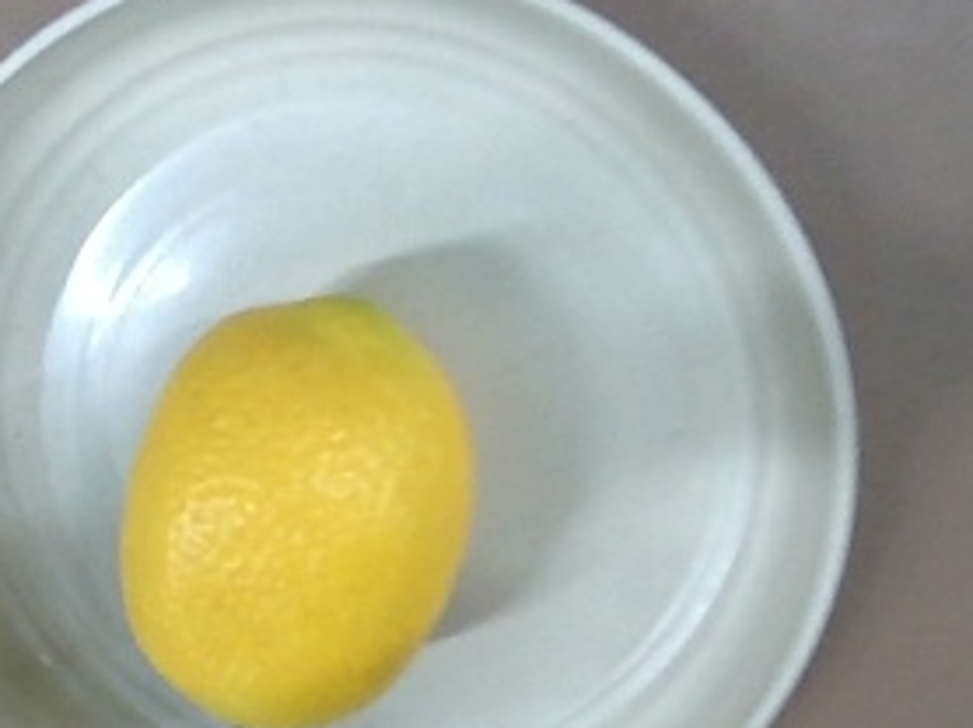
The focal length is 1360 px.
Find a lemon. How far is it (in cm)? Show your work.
Location: (299, 491)
Edges: (229, 719), (367, 304)
Span in the image = √((367 − 229)² + (719 − 304)²) = 437 px
Real span ≈ 7.8 cm
Depth = focal length × real span ÷ span in the image = 1360 × 7.8 ÷ 437 = 24.3 cm
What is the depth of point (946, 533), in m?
0.28
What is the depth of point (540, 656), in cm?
28.5
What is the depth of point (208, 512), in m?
0.23
